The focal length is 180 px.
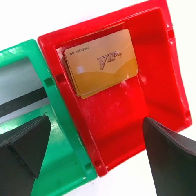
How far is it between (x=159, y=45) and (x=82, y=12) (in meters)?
0.101

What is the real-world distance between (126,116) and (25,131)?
6.98 inches

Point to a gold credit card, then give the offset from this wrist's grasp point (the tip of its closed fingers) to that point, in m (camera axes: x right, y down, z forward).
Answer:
(102, 61), offset (0.007, -0.063, 0.070)

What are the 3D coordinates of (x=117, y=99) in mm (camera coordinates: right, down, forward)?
(27, 2, 251)

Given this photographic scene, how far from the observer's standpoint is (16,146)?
9.3cm

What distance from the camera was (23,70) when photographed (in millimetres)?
189

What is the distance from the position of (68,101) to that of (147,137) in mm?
71

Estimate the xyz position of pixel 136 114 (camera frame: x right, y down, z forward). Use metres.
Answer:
(0.058, 0.025, 0.264)

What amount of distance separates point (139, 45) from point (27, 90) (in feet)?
0.461

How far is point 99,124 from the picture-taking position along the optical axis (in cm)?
25.0

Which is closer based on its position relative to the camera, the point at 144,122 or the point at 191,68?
the point at 144,122

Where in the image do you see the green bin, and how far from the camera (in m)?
[68,135], 0.159 m

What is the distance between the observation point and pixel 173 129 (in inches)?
8.08

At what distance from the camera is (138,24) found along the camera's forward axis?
7.84 inches

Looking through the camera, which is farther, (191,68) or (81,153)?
(191,68)

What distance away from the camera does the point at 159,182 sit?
0.104m

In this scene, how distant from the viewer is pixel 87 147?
0.166 m

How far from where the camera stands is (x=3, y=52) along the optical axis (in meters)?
0.131

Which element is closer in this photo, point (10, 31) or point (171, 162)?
point (171, 162)
